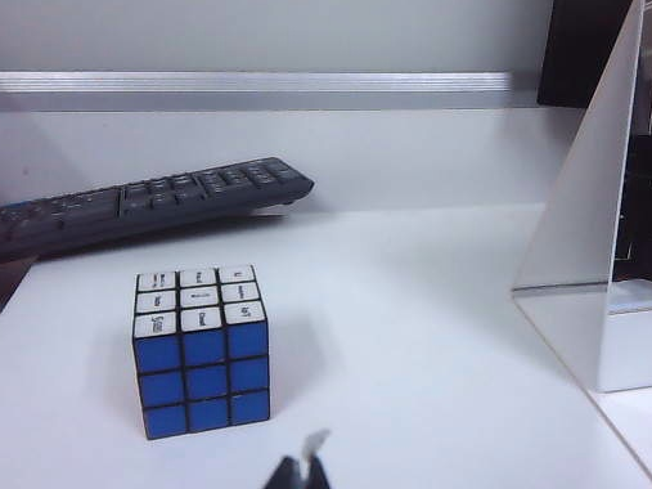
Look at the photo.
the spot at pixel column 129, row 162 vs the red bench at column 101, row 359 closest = no red bench visible
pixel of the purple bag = purple bag not found
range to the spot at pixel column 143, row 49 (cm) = 57.9
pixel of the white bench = column 426, row 358
